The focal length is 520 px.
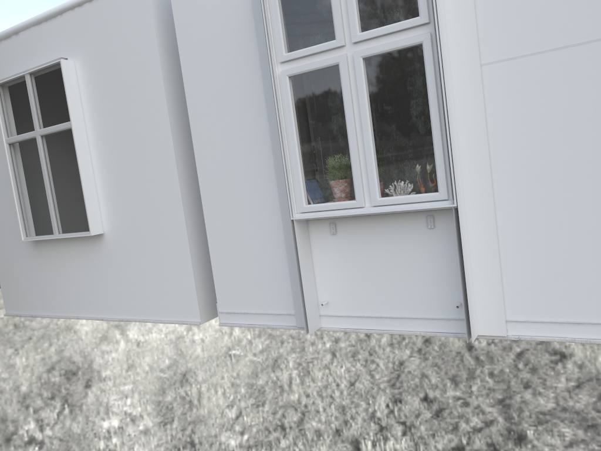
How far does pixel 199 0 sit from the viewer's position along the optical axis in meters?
3.76

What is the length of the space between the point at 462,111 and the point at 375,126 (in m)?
0.50

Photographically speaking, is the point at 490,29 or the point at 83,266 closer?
the point at 490,29

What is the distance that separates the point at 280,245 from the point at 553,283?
5.80 ft

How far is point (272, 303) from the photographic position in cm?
385

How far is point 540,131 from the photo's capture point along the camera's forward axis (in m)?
2.77

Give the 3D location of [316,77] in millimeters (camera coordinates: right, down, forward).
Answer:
(98, -914, 3264)

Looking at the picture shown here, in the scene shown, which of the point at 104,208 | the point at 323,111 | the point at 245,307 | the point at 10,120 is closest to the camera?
the point at 323,111

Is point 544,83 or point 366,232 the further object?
point 366,232

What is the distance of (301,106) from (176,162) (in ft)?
4.22

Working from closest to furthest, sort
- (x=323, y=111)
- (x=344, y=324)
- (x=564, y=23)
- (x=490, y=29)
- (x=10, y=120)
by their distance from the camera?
(x=564, y=23) < (x=490, y=29) < (x=323, y=111) < (x=344, y=324) < (x=10, y=120)

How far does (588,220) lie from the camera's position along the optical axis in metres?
2.72

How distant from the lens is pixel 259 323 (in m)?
3.94

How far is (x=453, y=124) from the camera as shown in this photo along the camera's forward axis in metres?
2.93

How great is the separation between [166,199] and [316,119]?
157 centimetres

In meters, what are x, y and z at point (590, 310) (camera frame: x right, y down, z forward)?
(1.55, 0.47, 2.79)

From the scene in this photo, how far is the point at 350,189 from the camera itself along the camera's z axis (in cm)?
326

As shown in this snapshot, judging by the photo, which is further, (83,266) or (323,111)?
(83,266)

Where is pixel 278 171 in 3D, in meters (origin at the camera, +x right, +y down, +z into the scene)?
(-0.15, -0.36, 3.61)

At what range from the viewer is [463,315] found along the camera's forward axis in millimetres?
3136

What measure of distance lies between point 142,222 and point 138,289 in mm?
609

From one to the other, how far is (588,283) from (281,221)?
6.35 ft

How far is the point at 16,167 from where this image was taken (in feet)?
16.6
